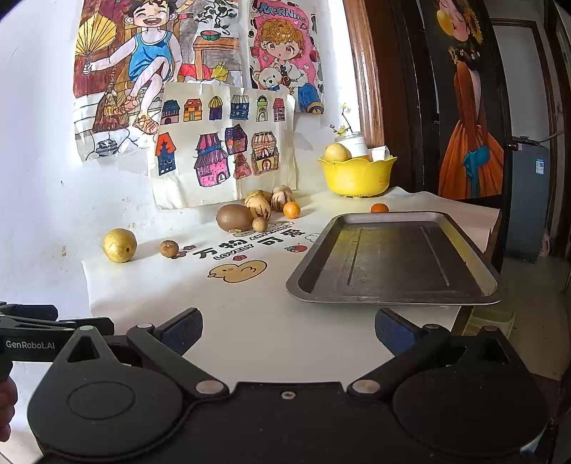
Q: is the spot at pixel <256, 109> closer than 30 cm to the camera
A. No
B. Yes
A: A
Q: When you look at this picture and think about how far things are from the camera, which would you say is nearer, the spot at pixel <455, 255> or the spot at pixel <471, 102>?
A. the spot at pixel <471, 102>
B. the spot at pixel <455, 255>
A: B
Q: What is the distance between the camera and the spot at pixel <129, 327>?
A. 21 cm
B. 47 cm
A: A
